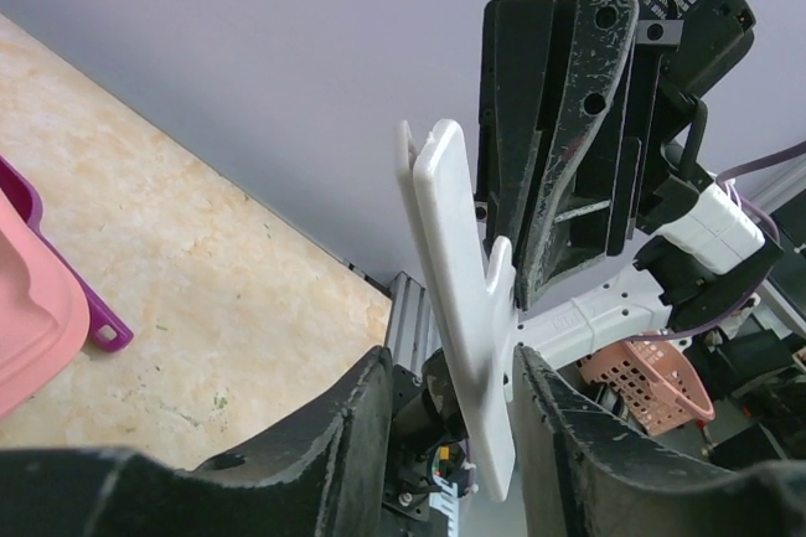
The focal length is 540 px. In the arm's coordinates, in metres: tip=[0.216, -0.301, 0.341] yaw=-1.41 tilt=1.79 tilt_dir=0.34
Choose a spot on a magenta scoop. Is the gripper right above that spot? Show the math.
Magenta scoop: at (108, 331)
Going straight down, the gripper lands at: (451, 358)
Gap right in the image ≈ -0.111 m
Gap up in the image ≈ 0.225 m
Image right, in the arm's axes = (cos(yaw), sin(yaw)) = (cos(-1.41), sin(-1.41)) = (0.160, -0.987)
Image up, in the arm's axes = (-sin(yaw), cos(yaw)) = (0.987, 0.160)
Move = gap right · image right + gap up · image up = -0.111 · (0.160, -0.987) + 0.225 · (0.987, 0.160) = (0.204, 0.146) m
New position = tip + move = (0.216, -0.301) + (0.204, 0.146) = (0.420, -0.155) m
Distance to move = √(0.204² + 0.146²) = 0.251 m
Lined up (within 0.02 m)? 0.251 ≥ 0.02, so no
